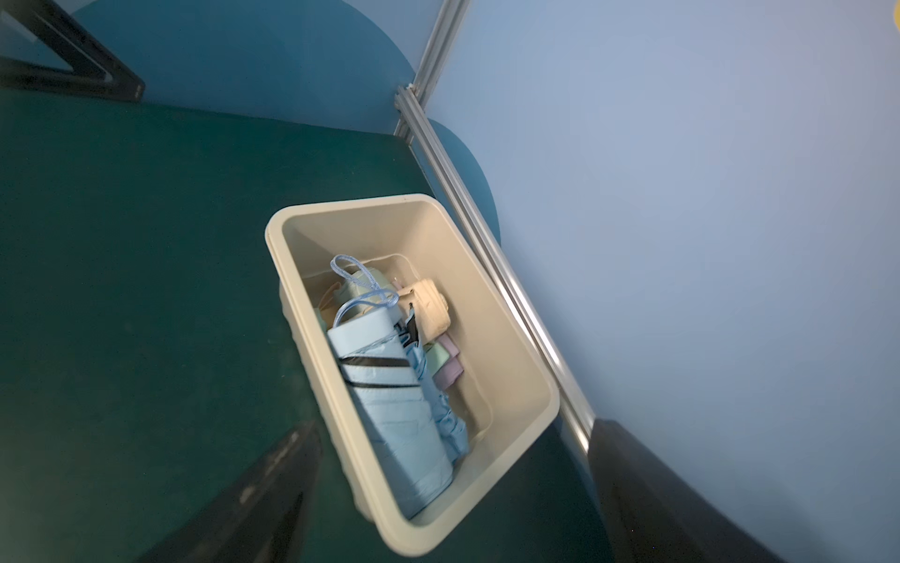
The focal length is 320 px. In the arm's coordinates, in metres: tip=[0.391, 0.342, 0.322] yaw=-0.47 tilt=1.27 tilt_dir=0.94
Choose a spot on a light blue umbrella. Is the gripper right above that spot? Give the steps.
Light blue umbrella: at (394, 414)
Spot straight below the gripper: (300, 544)
Gap right in the image ~ 0.034 m
Gap up in the image ~ 0.074 m
Image right, in the arm's axes = (cos(yaw), sin(yaw)) = (cos(-0.47), sin(-0.47)) = (0.892, -0.453)
Image up, in the arm's axes = (-sin(yaw), cos(yaw)) = (0.453, 0.892)
Move = gap right * image right + gap up * image up = 0.034 * (0.892, -0.453) + 0.074 * (0.453, 0.892) = (0.064, 0.051) m
New position = tip + move = (0.391, 0.342) + (0.064, 0.051) = (0.455, 0.393) m
Length of the move = sqrt(0.064**2 + 0.051**2) = 0.082 m
Lined up (within 0.02 m)? 0.082 >= 0.02, so no
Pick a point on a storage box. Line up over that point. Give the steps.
Storage box: at (350, 205)
Spot straight below the gripper: (300, 544)
Gap right in the image ~ -0.054 m (measured in the arm's xy plane; from this camera angle, the point appears right of the landing spot)
Gap up in the image ~ 0.257 m
Image right, in the arm's axes = (cos(yaw), sin(yaw)) = (cos(-0.47), sin(-0.47)) = (0.892, -0.453)
Image up, in the arm's axes = (-sin(yaw), cos(yaw)) = (0.453, 0.892)
Move = gap right * image right + gap up * image up = -0.054 * (0.892, -0.453) + 0.257 * (0.453, 0.892) = (0.068, 0.254) m
New position = tip + move = (0.391, 0.342) + (0.068, 0.254) = (0.459, 0.596) m
Length of the move = sqrt(0.068**2 + 0.254**2) = 0.263 m
Lined up before the move (within 0.02 m)? 0.263 >= 0.02, so no
